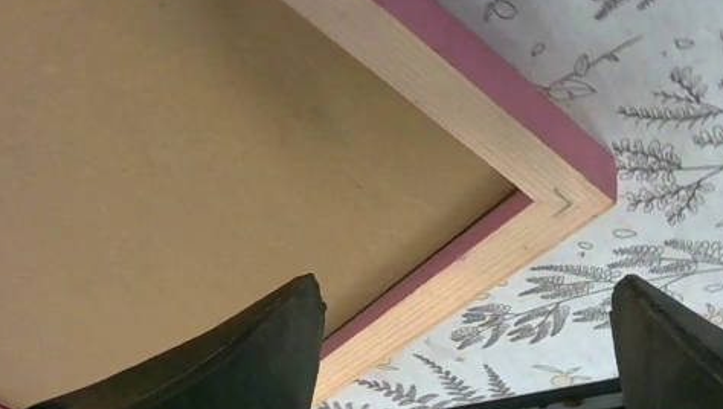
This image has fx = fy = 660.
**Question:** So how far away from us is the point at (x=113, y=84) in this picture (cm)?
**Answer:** Depth: 20.3 centimetres.

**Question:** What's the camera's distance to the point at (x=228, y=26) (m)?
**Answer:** 0.178 metres or so.

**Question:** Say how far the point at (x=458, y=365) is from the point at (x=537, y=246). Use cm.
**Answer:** It's about 9.4 centimetres.

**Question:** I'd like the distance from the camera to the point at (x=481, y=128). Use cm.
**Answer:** Approximately 16.0 centimetres.

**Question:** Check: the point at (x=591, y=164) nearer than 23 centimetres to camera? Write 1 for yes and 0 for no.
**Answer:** 1

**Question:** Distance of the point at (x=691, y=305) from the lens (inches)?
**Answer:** About 8.0 inches.

